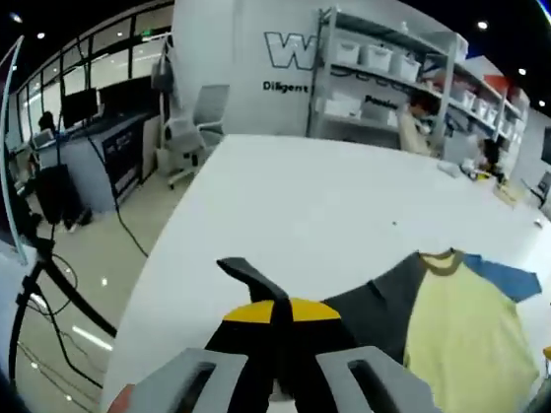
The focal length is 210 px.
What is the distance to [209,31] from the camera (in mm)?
1523

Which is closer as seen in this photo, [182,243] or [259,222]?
[182,243]

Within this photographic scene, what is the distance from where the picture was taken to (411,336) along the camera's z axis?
0.648 feet

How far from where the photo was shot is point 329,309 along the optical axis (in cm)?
9.0

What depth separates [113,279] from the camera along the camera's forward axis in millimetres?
1003

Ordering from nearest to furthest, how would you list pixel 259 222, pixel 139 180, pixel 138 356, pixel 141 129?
1. pixel 138 356
2. pixel 259 222
3. pixel 141 129
4. pixel 139 180

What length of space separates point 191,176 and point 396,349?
2.221m

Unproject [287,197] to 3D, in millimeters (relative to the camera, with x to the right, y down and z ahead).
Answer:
(27, -20, 476)

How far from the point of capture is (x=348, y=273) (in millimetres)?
306

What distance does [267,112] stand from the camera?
7.572ft

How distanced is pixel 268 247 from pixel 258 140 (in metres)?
0.584

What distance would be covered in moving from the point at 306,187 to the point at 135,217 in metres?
1.617

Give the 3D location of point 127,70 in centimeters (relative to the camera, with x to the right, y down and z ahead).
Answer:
(-228.3, -205.8, 208.1)

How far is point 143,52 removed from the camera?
2.003 m

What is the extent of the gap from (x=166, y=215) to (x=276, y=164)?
1317mm

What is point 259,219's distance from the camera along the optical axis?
0.407 meters

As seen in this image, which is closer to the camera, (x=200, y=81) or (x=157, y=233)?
(x=157, y=233)
